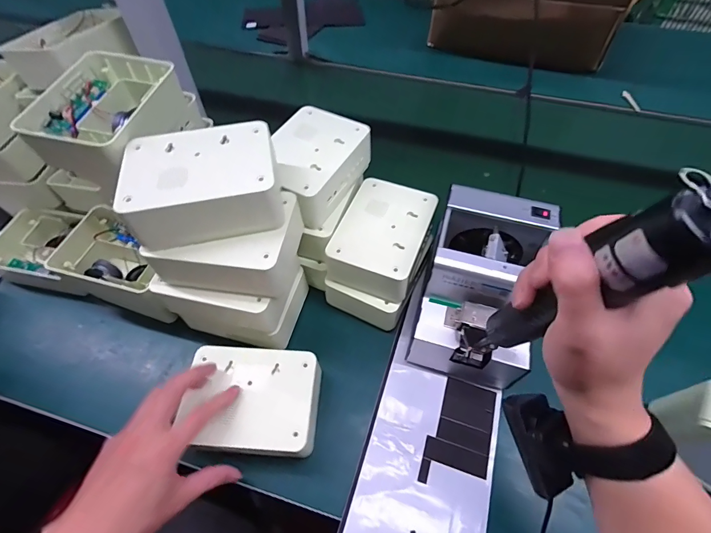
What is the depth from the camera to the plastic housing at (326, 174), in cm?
45.2
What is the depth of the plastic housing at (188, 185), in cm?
35.7
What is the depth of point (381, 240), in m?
0.434
